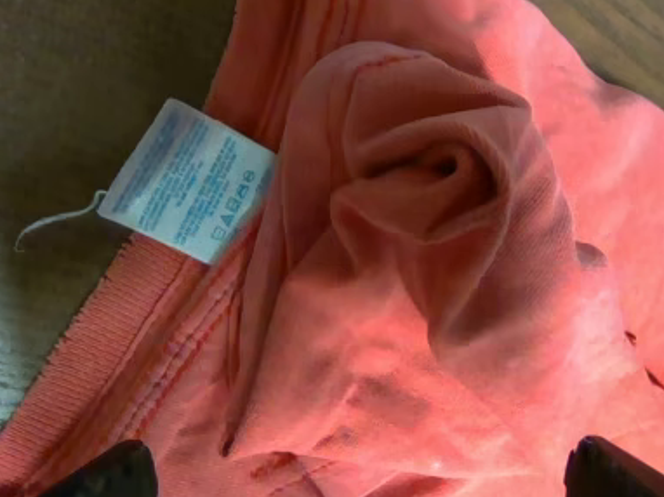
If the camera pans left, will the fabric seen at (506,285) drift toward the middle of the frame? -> No
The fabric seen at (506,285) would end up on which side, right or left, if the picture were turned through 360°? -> Right
